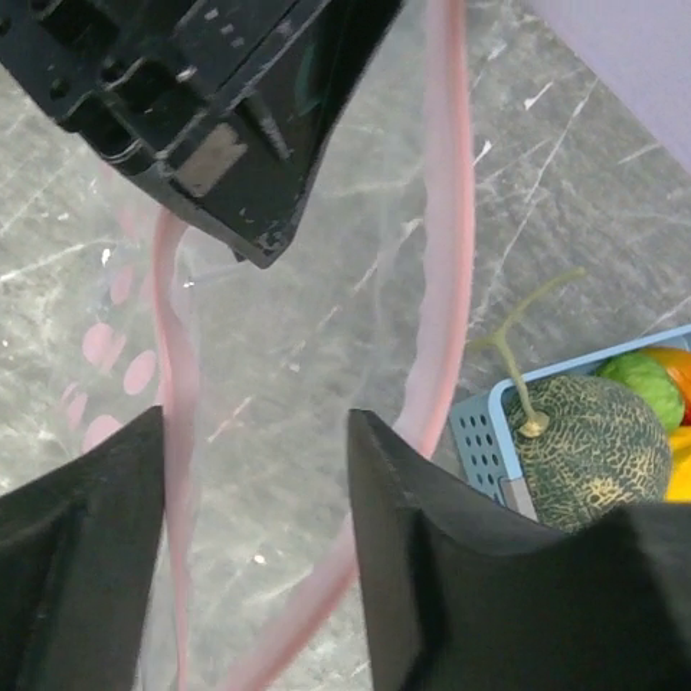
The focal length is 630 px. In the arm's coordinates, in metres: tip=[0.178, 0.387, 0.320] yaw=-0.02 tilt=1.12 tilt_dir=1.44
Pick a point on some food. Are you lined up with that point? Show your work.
Food: pixel (631, 367)
Where the gripper would land if it went straight down: (181, 468)
Gap right in the image ≈ 0.343 m
Gap up in the image ≈ 0.080 m
Image right, in the arm's axes = (cos(yaw), sin(yaw)) = (cos(-0.02), sin(-0.02)) = (1.000, -0.020)
Image up, in the arm's axes = (-sin(yaw), cos(yaw)) = (0.020, 1.000)
Move = gap right × image right + gap up × image up = 0.343 × (1.000, -0.020) + 0.080 × (0.020, 1.000) = (0.345, 0.073) m
Goal = tip + move = (0.178, 0.387) + (0.345, 0.073) = (0.523, 0.460) m
Length of the move = √(0.345² + 0.073²) = 0.353 m
Lined up (within 0.02 m)? 0.353 ≥ 0.02, so no
